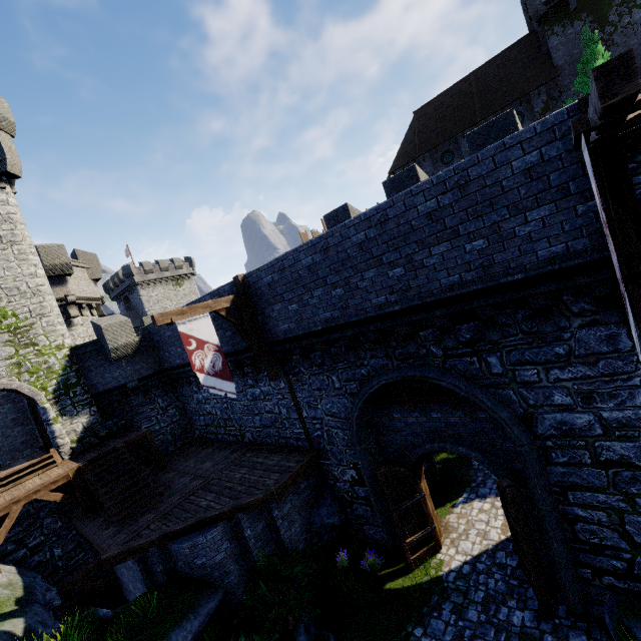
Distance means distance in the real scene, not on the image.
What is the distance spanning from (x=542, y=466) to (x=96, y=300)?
26.3m

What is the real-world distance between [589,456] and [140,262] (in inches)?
2210

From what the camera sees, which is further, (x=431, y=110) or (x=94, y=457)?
(x=431, y=110)

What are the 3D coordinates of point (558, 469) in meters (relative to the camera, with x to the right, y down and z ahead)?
(5.37, 3.36, 7.23)

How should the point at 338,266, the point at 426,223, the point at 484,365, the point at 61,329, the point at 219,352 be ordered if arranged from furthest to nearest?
the point at 61,329, the point at 219,352, the point at 338,266, the point at 484,365, the point at 426,223

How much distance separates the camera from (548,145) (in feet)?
18.2

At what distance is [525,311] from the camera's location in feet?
22.4

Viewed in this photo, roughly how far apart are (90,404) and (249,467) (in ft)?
31.8

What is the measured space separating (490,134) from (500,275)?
5.65m

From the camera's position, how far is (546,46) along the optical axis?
1034 inches

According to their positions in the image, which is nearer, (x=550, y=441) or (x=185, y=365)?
(x=550, y=441)

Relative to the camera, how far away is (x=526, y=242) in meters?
6.10

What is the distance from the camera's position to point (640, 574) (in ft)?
22.2

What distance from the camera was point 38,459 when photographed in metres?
14.2

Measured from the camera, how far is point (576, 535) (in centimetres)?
736

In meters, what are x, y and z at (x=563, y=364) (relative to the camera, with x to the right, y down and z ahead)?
(5.04, 0.90, 6.66)

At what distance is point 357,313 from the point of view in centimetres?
889

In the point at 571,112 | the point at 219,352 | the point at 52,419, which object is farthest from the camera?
the point at 52,419

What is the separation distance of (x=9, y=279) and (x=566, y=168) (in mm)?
20803

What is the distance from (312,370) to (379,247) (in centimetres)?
511

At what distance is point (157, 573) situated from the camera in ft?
32.8

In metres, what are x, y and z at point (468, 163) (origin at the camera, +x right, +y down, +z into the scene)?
(2.93, -3.10, 6.35)

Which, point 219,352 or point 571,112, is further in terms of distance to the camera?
point 219,352
